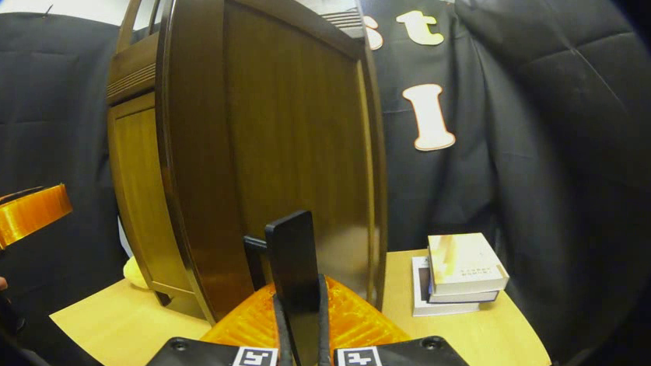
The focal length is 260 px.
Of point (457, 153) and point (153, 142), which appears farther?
point (457, 153)

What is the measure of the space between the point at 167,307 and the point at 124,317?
0.156m

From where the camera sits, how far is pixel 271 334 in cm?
8.1

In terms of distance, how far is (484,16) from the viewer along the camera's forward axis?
26.10 inches

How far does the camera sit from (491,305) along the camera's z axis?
43.7 cm

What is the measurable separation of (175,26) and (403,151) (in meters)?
0.930

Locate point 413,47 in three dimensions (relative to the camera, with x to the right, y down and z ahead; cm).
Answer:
(41.6, -69.1, 93.0)

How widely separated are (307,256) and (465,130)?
1016mm

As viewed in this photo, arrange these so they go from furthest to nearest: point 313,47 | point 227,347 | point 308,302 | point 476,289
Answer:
point 476,289
point 313,47
point 308,302
point 227,347

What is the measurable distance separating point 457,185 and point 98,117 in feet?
5.142

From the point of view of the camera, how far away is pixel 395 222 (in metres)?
0.959

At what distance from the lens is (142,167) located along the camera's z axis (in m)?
0.400

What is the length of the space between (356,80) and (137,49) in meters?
0.453

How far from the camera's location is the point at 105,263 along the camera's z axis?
0.844 m

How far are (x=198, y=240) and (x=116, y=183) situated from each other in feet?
1.654

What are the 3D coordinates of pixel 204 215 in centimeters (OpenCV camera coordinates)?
(-6.7, 2.1, 12.7)

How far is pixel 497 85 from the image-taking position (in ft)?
2.481

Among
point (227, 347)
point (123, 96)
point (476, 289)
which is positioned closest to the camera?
point (227, 347)

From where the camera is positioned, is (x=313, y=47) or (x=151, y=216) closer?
(x=313, y=47)

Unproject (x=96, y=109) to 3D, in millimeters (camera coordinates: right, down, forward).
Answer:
(-983, -351, 690)

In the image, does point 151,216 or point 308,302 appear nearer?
point 308,302

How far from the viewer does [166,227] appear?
42.1 centimetres

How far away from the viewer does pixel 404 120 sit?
932 mm
